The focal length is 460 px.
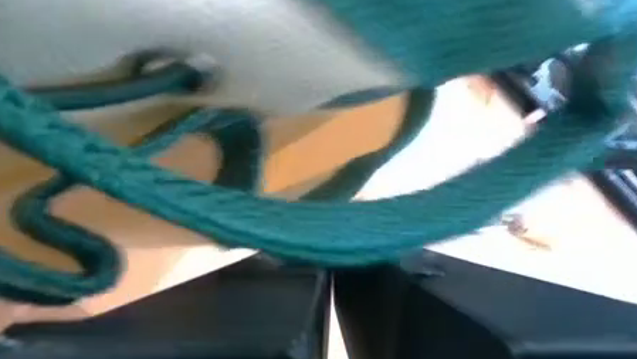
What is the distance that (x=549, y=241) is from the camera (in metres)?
0.368

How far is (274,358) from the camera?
3.4 centimetres

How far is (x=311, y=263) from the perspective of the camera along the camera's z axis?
80 millimetres

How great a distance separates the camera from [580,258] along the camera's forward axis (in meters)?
0.393

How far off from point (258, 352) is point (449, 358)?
2.3 cm

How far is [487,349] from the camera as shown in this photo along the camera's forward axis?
4.1 centimetres

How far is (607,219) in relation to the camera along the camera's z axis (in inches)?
20.03

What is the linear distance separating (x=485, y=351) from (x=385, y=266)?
34 millimetres

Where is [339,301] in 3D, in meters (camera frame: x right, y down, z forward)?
(0.004, 0.024, 0.090)

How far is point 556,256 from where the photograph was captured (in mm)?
363

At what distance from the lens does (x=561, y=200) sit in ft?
1.441

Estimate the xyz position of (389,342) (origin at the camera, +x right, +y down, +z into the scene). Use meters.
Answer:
(0.010, 0.023, 0.066)

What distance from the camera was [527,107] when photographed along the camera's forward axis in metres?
0.511

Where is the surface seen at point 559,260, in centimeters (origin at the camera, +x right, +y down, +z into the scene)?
(18.4, 6.2, 36.4)

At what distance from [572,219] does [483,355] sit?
1.474 feet
